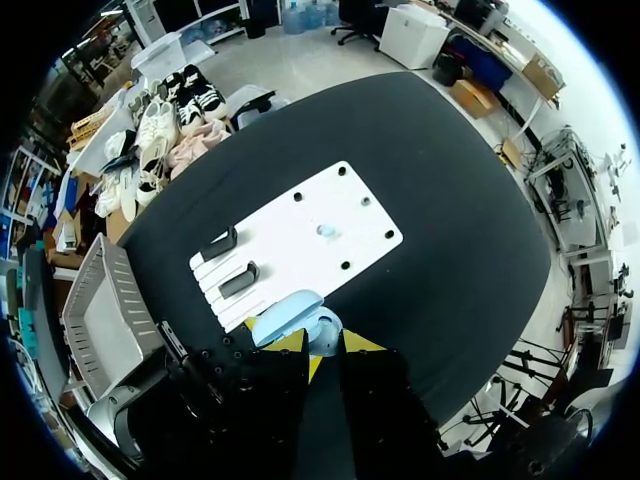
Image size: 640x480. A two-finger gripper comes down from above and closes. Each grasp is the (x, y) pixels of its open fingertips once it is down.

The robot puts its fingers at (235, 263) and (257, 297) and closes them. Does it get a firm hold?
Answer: Yes

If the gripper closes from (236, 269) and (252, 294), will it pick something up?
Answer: Yes

